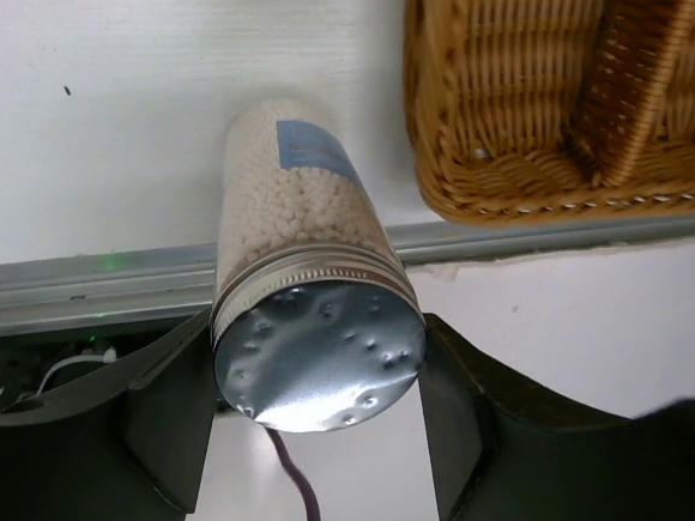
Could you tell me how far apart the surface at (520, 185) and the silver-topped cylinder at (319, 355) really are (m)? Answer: 0.167 m.
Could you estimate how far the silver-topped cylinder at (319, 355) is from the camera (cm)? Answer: 12.0 cm.
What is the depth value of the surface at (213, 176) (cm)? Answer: 25.6 cm.
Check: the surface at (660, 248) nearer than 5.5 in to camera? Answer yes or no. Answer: No.
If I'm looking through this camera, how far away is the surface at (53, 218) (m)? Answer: 0.254 m.
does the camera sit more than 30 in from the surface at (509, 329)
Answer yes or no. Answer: No.
